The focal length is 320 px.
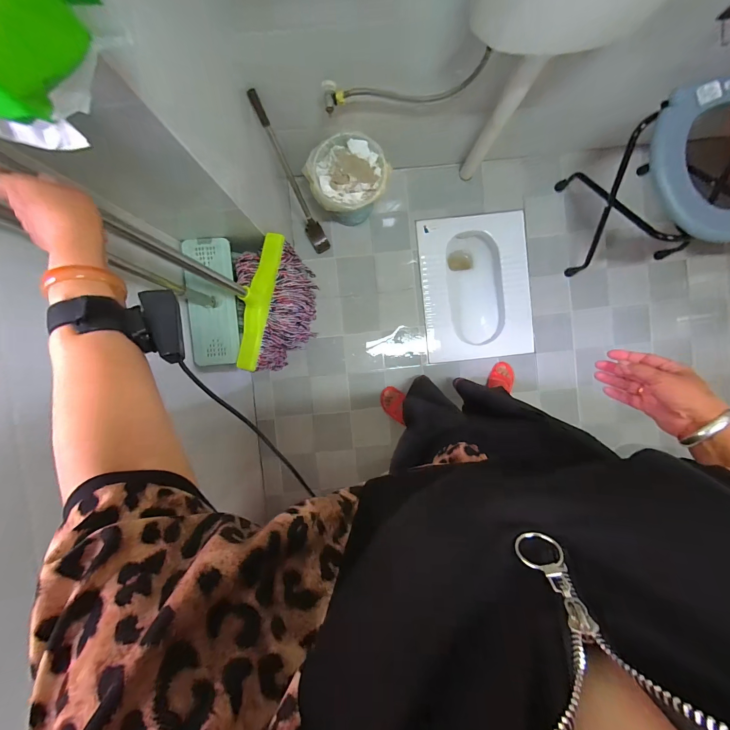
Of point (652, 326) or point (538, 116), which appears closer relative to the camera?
point (538, 116)

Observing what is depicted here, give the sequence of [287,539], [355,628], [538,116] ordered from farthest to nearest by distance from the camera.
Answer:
[538,116], [287,539], [355,628]

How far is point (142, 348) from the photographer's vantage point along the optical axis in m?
0.307

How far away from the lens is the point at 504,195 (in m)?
1.295

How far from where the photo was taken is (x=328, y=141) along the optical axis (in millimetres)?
1022

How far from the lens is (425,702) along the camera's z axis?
13.3 centimetres

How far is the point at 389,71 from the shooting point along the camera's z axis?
90.8 centimetres

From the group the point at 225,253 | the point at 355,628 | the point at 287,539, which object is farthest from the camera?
the point at 225,253

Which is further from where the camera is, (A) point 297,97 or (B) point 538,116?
(B) point 538,116

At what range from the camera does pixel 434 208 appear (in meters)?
1.295

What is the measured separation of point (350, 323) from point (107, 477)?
1085 mm

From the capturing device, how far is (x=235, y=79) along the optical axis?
2.497 feet

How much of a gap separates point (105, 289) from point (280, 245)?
0.604 m

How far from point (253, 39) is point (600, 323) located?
1.538 meters

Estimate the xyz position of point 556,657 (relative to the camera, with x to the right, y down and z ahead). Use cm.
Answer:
(7.7, 11.8, 13.0)

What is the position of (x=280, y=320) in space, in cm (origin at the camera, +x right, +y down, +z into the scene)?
(-22.4, -12.0, 85.5)

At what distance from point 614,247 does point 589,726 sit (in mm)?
1668

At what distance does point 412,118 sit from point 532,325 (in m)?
0.880

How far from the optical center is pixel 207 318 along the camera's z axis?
832 millimetres

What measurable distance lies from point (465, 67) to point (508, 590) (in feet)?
4.012

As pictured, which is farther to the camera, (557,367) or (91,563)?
(557,367)

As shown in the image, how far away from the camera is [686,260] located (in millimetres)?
1373

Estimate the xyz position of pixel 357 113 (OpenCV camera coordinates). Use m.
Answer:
(-0.023, -0.764, 0.977)
